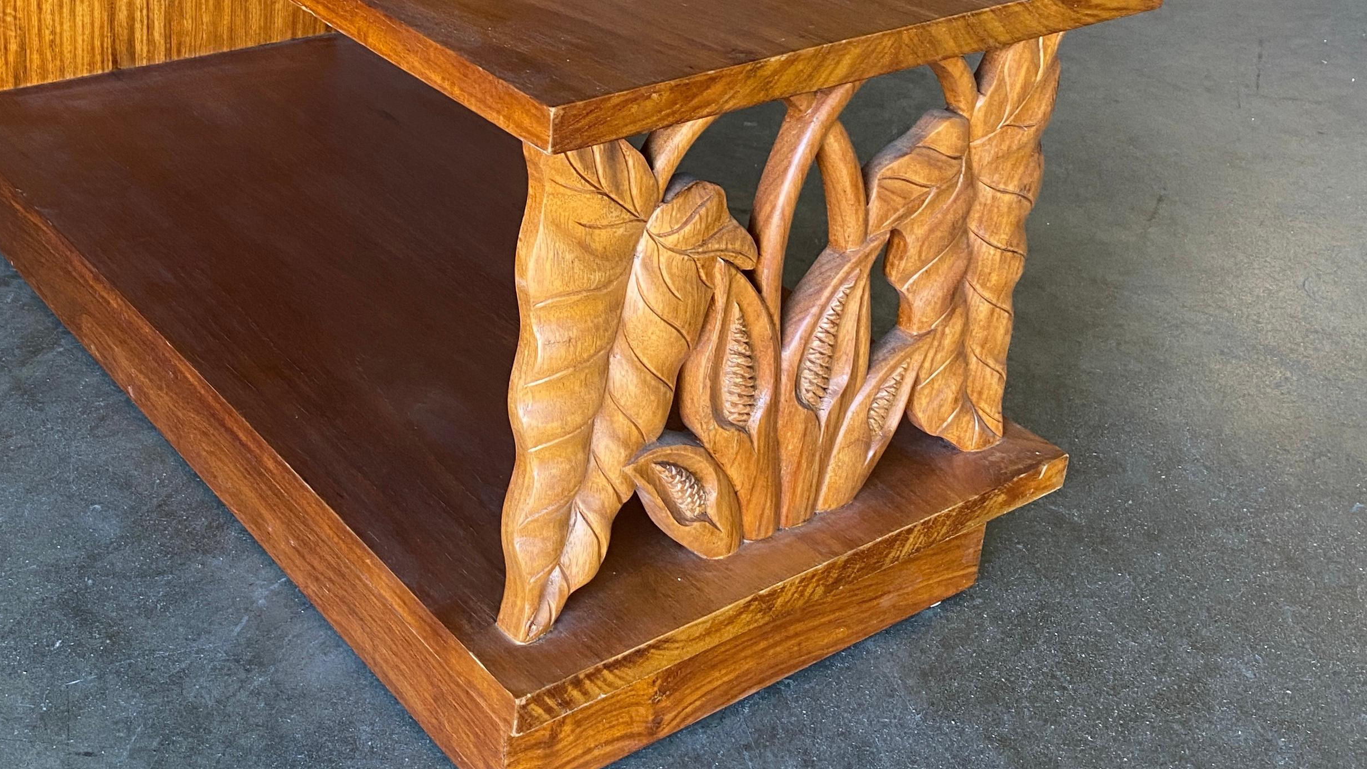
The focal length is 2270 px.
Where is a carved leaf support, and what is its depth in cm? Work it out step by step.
Pixel: (750, 349)
Endpoints: (506, 498), (1054, 99)
Size in the image = sqrt((1054 - 506)**2 + (498 - 99)**2) = 678 px
True size ~ 33.2 cm
Distance = focal length * true size / size in the image = 2270 * 33.2 / 678 = 111.2 cm
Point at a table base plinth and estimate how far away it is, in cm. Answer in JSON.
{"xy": [396, 399], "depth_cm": 125.7}
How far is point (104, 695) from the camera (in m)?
1.152
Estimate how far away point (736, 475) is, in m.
1.127
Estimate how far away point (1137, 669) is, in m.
1.219
